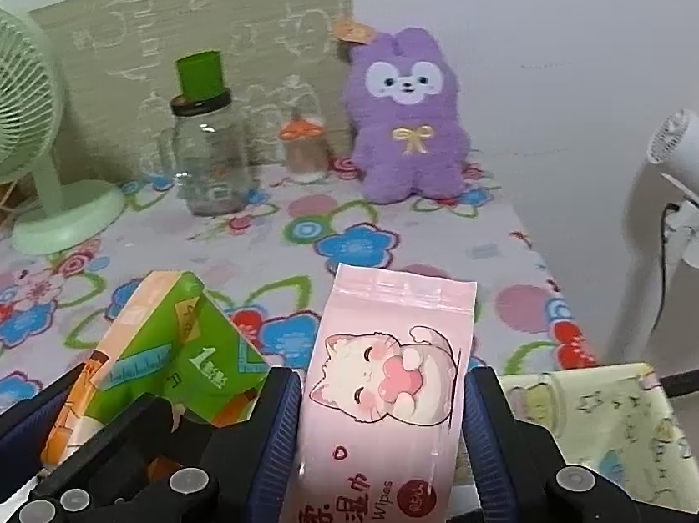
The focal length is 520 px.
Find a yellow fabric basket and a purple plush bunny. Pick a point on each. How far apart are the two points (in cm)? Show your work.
Yellow fabric basket: at (625, 416), depth: about 24.3 cm
Purple plush bunny: at (408, 123), depth: about 56.2 cm
Offset in the image plane: about 25.3 cm
Depth offset = 56.2 - 24.3 = 31.9 cm
Straight-line distance = sqrt(offset in the image plane^2 + depth offset^2) = sqrt(25.3^2 + 31.9^2) = 40.7 cm
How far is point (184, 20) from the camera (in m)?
0.58
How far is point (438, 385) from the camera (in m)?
0.12
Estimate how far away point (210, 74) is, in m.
0.51
